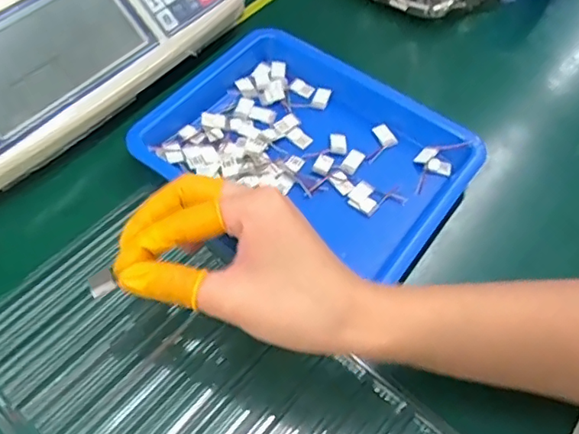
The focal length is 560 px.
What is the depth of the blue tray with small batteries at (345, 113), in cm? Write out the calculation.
Opposite edges: (182, 86), (447, 220)
True span ≈ 22.3 cm
Span in pixels = √((447 − 182)² + (220 − 86)²) = 297 px
Depth = focal length × true span / span in pixels = 560 × 22.3 / 297 = 42.0 cm
